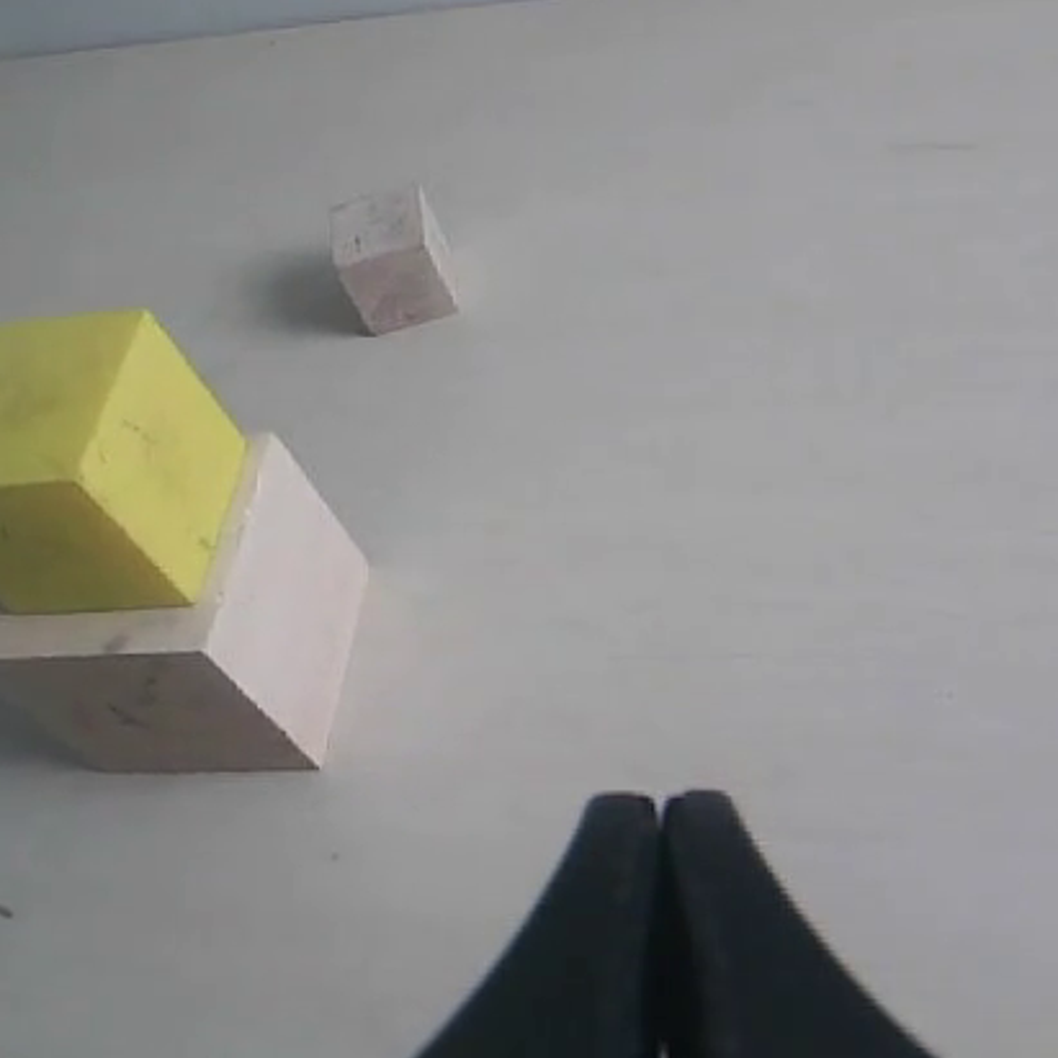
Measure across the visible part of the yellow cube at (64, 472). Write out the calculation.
Physical size ≈ 8.4 cm
Edge pixels: (57, 321), (71, 611)
Size in pixels = √((71 − 57)² + (611 − 321)²) = 290 px
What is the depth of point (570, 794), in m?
0.398
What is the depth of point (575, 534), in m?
0.456
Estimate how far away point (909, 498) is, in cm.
43.3
